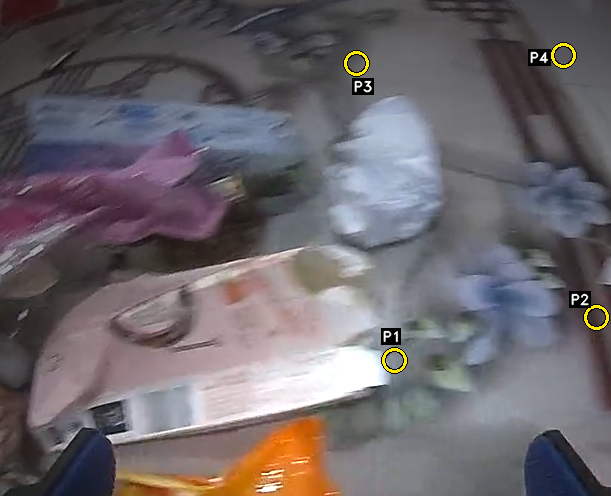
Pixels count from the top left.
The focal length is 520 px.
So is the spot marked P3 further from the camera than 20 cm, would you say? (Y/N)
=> Y
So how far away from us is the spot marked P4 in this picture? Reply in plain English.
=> Depth: 184.9 cm.
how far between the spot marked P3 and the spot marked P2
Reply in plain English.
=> Just about 28.6 cm.
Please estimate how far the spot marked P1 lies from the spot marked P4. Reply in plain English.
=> Roughly 208.4 cm in a straight line.
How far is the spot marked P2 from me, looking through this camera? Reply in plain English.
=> Roughly 23.5 cm from the viewpoint.
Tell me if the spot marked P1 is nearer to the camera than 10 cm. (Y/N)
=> N
